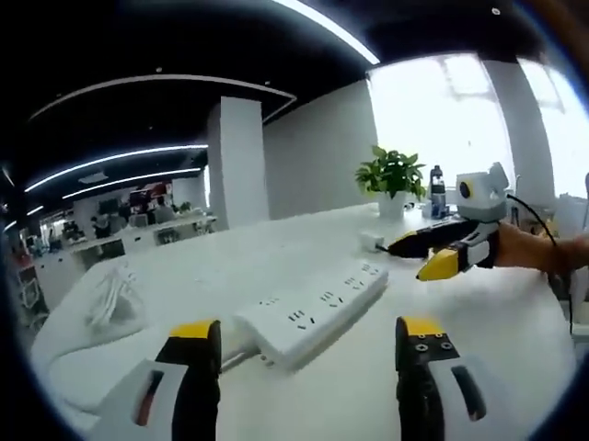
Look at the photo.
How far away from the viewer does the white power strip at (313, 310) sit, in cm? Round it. 18 centimetres
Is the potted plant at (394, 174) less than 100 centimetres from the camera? Yes
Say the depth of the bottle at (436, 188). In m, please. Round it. 0.71 metres
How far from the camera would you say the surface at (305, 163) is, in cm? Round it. 314 centimetres
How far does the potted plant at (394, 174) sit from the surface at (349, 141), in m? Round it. 1.95 metres
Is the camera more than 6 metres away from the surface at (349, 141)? No
